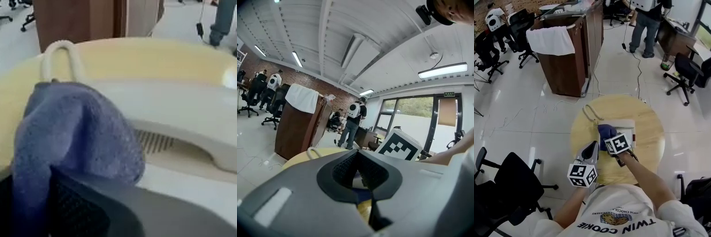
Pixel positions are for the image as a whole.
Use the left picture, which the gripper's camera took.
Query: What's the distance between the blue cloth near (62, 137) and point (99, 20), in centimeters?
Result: 77.2 cm
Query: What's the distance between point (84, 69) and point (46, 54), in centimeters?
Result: 7.9 cm
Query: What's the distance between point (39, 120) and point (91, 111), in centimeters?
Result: 3.4 cm
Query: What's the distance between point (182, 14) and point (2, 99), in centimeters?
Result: 249.8 cm
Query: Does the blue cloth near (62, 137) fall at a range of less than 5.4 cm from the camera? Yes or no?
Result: no
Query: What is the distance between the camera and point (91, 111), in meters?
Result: 0.111 m
